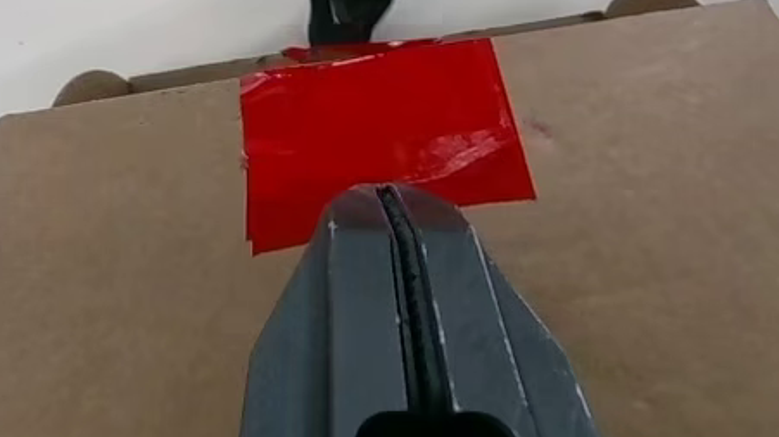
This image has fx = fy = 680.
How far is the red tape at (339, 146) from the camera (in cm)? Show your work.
Physical size ≈ 4.7 cm
Edge pixels: (247, 165), (510, 112)
Size in the image = √((510 - 247)² + (165 - 112)²) = 268 px
Distance = focal length × physical size / size in the image = 680 × 4.7 / 268 = 11.9 cm
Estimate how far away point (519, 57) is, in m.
0.13
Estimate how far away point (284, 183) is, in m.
0.12
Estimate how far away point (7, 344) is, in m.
0.11
